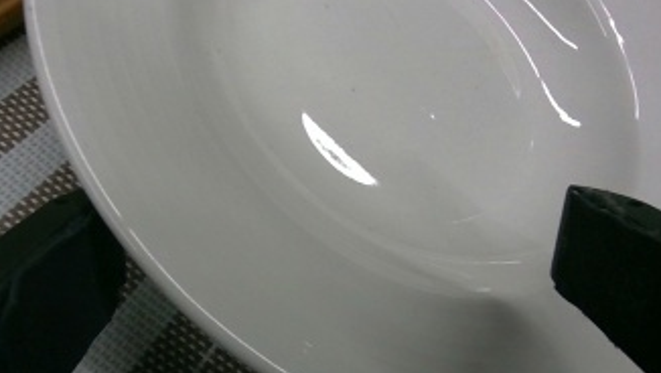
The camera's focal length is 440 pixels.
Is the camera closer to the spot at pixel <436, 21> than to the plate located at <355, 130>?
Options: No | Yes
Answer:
No
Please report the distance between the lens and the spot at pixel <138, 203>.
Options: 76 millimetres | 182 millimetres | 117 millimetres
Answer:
76 millimetres
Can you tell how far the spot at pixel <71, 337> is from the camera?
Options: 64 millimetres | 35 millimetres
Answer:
64 millimetres
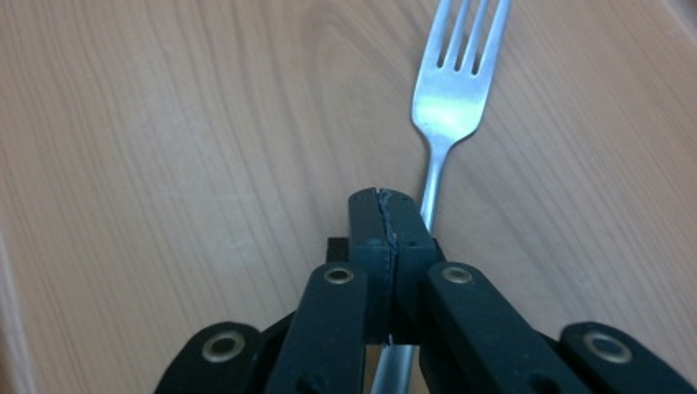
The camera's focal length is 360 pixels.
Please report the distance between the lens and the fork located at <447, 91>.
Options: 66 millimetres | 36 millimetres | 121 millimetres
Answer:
121 millimetres
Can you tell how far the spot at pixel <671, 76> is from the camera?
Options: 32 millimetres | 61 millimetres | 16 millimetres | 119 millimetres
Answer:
119 millimetres
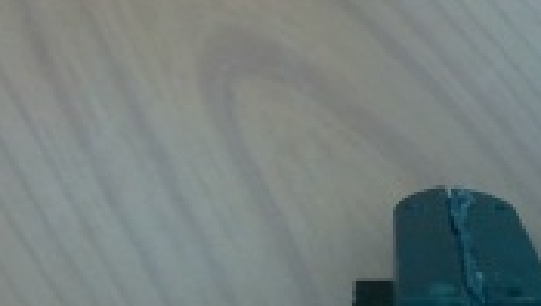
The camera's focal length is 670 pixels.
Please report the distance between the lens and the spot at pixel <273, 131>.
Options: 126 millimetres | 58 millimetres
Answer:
126 millimetres
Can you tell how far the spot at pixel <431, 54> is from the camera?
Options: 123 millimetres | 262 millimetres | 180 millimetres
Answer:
123 millimetres
